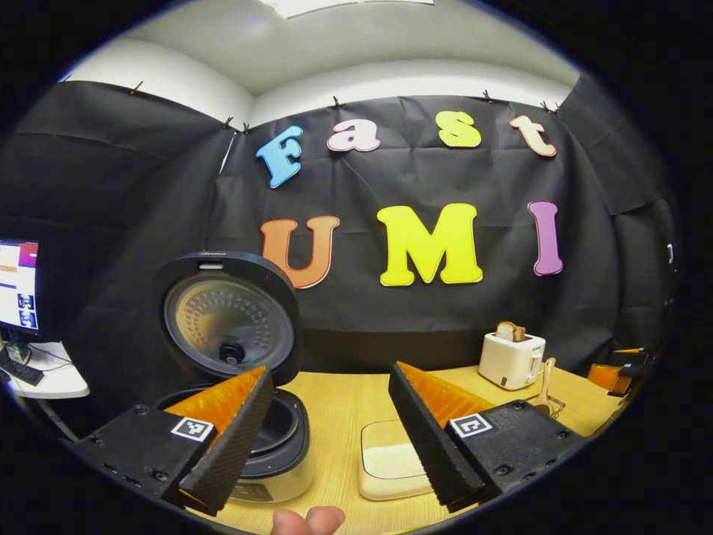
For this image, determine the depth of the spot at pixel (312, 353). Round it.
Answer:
approx. 0.73 metres
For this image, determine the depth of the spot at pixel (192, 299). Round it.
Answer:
approx. 0.25 metres
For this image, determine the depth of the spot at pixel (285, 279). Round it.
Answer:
approx. 0.26 metres
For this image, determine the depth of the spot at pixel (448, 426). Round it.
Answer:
approx. 0.07 metres
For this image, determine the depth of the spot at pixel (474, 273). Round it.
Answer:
approx. 0.65 metres
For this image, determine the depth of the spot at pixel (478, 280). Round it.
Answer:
approx. 0.64 metres
